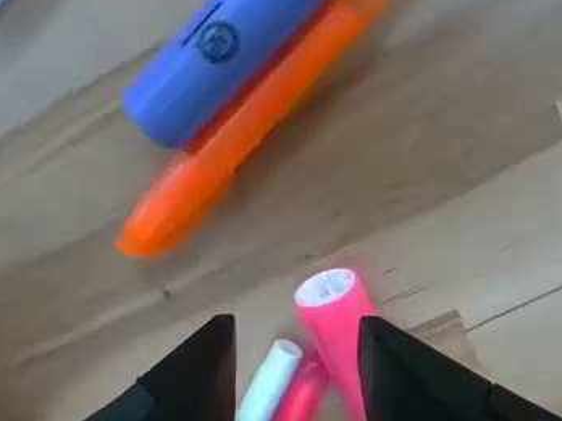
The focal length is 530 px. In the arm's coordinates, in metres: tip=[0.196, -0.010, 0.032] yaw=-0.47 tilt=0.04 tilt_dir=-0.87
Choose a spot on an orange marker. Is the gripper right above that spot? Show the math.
Orange marker: pixel (186, 191)
Going straight down, the gripper lands at: (291, 285)
Offset right in the picture ≈ -0.026 m
Offset up in the picture ≈ 0.027 m
Picture right, in the arm's axes = (cos(yaw), sin(yaw)) = (cos(-0.47), sin(-0.47)) = (0.892, -0.453)
Picture up, in the arm's axes = (-sin(yaw), cos(yaw)) = (0.453, 0.892)
Move = offset right · picture right + offset up · picture up = -0.026 · (0.892, -0.453) + 0.027 · (0.453, 0.892) = (-0.011, 0.036) m
Target = tip + move = (0.196, -0.010) + (-0.011, 0.036) = (0.185, 0.026) m
Distance to move = √((-0.011)² + 0.036²) = 0.038 m
Lined up (within 0.02 m)? 0.038 ≥ 0.02, so no
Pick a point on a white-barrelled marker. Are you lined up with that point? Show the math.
White-barrelled marker: pixel (273, 376)
Going straight down, the gripper lands at: (291, 285)
Offset right in the picture ≈ -0.005 m
Offset up in the picture ≈ -0.028 m
Picture right, in the arm's axes = (cos(yaw), sin(yaw)) = (cos(-0.47), sin(-0.47)) = (0.892, -0.453)
Picture up, in the arm's axes = (-sin(yaw), cos(yaw)) = (0.453, 0.892)
Move = offset right · picture right + offset up · picture up = -0.005 · (0.892, -0.453) + (-0.028) · (0.453, 0.892) = (-0.017, -0.023) m
Target = tip + move = (0.196, -0.010) + (-0.017, -0.023) = (0.179, -0.033) m
Distance to move = √((-0.017)² + (-0.023)²) = 0.029 m
Lined up (within 0.02 m)? 0.029 ≥ 0.02, so no
